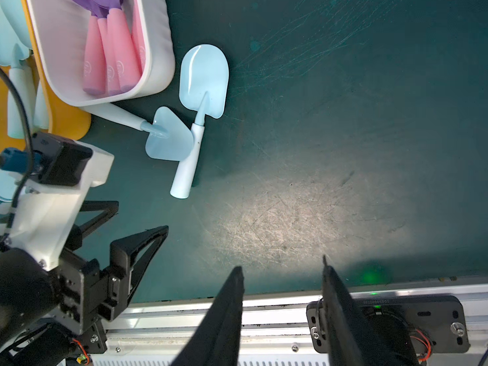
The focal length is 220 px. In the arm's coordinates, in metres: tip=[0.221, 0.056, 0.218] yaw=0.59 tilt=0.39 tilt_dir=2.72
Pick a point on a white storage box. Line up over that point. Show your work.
White storage box: at (158, 38)
Spot straight below the gripper: (312, 177)
Offset right in the image ~ -0.188 m
Offset up in the image ~ 0.161 m
Image right, in the arm's axes = (cos(yaw), sin(yaw)) = (cos(0.59), sin(0.59)) = (0.831, 0.556)
Image up, in the arm's axes = (-sin(yaw), cos(yaw)) = (-0.556, 0.831)
Move = offset right * image right + offset up * image up = -0.188 * (0.831, 0.556) + 0.161 * (-0.556, 0.831) = (-0.246, 0.029) m
Target = tip + move = (0.221, 0.056) + (-0.246, 0.029) = (-0.025, 0.085) m
Length of the move = sqrt((-0.246)**2 + 0.029**2) = 0.248 m
Lined up before moving (within 0.02 m)? 0.248 >= 0.02, so no
